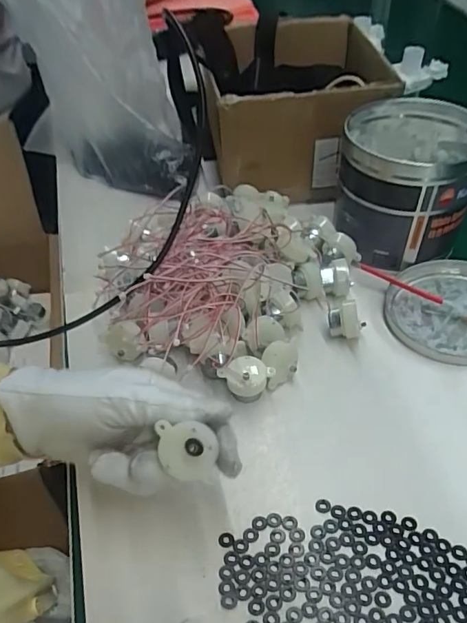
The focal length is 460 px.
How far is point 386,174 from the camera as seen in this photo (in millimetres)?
442

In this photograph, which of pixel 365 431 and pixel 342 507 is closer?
pixel 342 507

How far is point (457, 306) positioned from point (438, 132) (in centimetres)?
18.2

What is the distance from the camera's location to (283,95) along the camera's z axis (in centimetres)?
53.8

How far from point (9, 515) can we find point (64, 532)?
0.180ft

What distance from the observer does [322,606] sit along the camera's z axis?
233 mm

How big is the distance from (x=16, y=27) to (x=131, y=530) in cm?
114.9

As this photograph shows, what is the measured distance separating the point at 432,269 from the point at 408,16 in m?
0.969

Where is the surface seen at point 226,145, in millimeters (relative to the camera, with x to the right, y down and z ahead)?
(-2, -150, 569)

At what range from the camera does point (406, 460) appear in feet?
1.030

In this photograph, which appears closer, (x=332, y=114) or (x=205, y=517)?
(x=205, y=517)

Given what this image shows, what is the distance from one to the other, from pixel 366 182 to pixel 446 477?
27.3 centimetres

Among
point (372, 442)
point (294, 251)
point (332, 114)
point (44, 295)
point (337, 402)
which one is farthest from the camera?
point (44, 295)

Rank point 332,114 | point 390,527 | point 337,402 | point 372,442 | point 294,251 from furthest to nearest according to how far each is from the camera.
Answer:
point 332,114
point 294,251
point 337,402
point 372,442
point 390,527

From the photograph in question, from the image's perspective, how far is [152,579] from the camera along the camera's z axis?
0.835ft

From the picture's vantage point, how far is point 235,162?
0.576 meters

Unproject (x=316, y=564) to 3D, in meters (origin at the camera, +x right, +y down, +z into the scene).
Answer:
(0.055, 0.163, 0.255)

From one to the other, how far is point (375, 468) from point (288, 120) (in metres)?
0.375

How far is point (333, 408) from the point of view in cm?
36.3

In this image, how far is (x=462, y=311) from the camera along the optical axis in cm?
43.7

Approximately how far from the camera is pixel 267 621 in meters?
0.229

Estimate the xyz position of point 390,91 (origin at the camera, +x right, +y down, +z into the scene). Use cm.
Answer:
(15.4, -18.6, 52.6)

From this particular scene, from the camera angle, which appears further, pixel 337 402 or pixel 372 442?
pixel 337 402
